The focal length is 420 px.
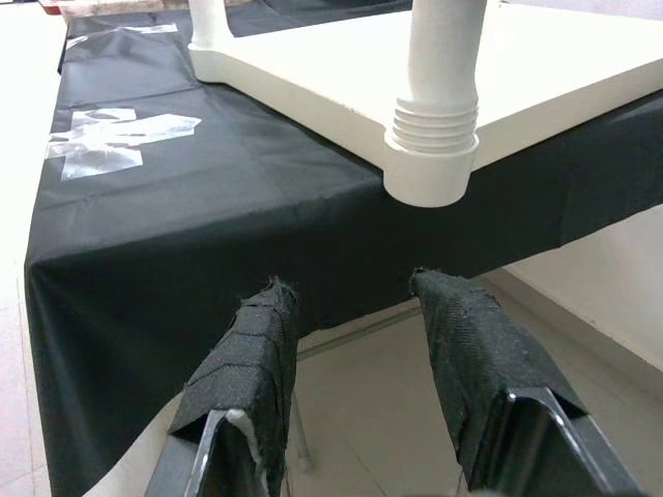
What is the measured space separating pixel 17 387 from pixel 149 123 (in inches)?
31.69

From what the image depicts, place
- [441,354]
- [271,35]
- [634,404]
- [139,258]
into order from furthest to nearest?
[634,404]
[271,35]
[139,258]
[441,354]

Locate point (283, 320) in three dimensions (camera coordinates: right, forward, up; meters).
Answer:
(-0.011, 0.085, -0.015)

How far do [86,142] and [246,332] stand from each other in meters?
0.406

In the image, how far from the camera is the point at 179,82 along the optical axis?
1.840ft

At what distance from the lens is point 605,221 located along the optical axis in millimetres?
443

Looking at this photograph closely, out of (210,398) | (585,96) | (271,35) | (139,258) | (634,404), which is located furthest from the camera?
(634,404)

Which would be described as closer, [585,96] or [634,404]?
[585,96]

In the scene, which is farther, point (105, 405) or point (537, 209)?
point (537, 209)

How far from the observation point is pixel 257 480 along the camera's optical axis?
0.068m

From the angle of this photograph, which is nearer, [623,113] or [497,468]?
[497,468]

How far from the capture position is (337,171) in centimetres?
34.4

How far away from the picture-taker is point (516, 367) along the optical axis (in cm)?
6.4

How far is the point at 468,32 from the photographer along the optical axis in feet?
0.803

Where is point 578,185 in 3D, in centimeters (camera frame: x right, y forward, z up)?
(23.8, 40.8, 5.9)

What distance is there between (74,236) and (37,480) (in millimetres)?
755

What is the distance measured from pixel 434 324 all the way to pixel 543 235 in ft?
1.229

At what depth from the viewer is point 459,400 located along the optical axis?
2.95 inches

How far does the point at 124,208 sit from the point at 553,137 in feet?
1.216

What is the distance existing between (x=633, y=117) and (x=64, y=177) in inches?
20.65

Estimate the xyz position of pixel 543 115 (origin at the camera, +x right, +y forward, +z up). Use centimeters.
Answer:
(17.8, 35.8, 11.2)

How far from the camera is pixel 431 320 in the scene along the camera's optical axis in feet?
0.298

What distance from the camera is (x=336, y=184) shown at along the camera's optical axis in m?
0.325
